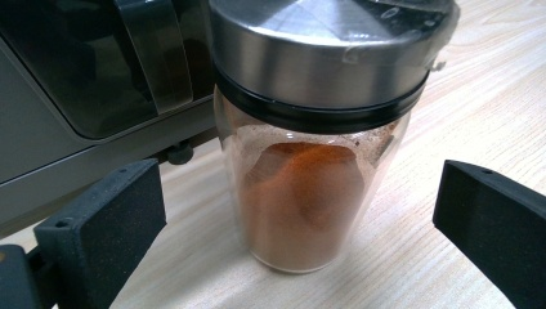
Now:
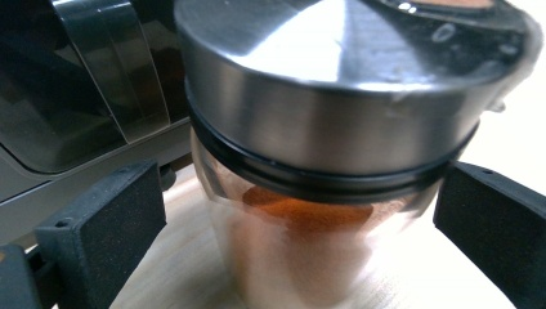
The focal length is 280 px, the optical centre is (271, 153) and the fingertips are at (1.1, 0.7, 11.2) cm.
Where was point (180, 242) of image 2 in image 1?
[197, 206]
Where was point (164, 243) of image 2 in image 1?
[182, 206]
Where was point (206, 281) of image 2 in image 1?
[219, 238]
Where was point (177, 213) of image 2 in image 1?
[195, 181]
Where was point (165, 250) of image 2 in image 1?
[184, 211]
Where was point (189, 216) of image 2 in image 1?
[206, 184]
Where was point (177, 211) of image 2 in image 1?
[195, 180]
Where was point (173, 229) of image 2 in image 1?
[191, 194]
